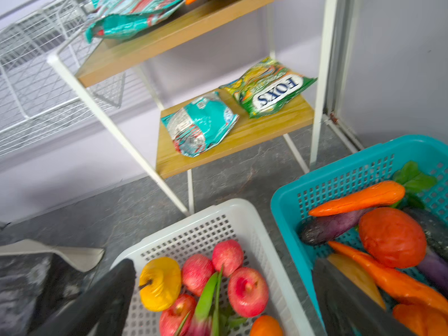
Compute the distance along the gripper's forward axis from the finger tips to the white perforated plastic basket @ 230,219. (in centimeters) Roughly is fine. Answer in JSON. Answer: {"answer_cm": 19}
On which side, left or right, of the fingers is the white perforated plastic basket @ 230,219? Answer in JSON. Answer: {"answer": "right"}
